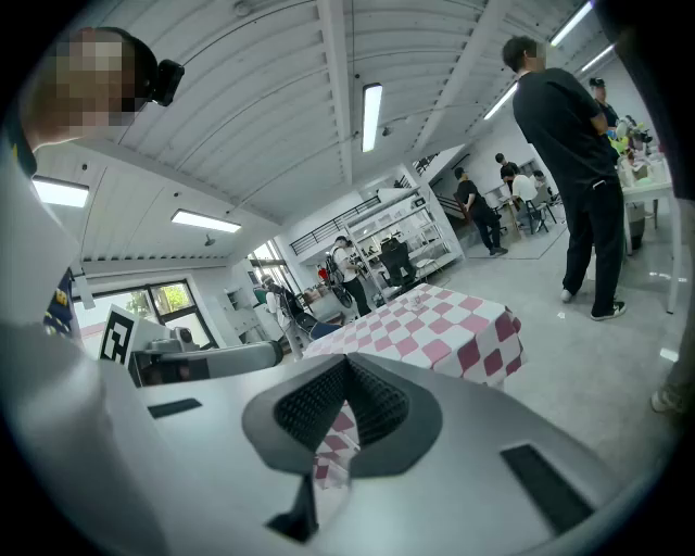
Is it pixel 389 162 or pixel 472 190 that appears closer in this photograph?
pixel 472 190

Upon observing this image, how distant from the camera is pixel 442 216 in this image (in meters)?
3.32

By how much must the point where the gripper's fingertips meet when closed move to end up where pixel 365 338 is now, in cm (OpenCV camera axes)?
(8.4, 23.4, 59.2)

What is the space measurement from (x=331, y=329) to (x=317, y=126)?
2.43m

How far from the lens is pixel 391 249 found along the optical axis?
8.834 ft

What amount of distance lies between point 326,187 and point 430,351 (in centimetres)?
382.9

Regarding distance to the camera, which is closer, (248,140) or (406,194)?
(248,140)

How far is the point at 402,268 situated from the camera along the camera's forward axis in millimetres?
2715

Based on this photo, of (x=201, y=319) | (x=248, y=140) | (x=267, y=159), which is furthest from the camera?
(x=201, y=319)

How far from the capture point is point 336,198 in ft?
11.93

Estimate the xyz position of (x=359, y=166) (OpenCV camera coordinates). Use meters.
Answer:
(0.262, -2.375, 3.257)

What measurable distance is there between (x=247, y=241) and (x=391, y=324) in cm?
433.2

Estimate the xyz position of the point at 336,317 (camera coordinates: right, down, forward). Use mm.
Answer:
(-273, 994, 3635)

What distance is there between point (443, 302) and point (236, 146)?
7.798 ft

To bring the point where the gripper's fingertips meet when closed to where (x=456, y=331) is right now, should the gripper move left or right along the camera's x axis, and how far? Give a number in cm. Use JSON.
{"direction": "right", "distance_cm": 32.2}

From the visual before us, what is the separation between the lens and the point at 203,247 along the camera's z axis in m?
2.79

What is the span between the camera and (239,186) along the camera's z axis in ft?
6.52

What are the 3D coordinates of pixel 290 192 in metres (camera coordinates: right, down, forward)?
(-1.134, -1.595, 2.942)

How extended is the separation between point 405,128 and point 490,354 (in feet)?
12.43

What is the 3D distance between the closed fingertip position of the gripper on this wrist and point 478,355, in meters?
0.48

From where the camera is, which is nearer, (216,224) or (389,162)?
(216,224)

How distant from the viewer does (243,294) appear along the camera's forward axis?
11.341ft

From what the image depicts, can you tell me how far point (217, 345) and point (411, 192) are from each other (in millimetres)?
5435

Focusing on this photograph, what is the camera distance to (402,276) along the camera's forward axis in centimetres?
271.1

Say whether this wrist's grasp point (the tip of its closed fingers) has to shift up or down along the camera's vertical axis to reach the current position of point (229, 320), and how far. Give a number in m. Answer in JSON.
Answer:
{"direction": "down", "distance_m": 0.886}

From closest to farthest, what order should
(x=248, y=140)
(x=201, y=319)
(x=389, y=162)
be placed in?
(x=248, y=140) → (x=201, y=319) → (x=389, y=162)

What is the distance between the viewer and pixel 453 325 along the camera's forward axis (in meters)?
0.45
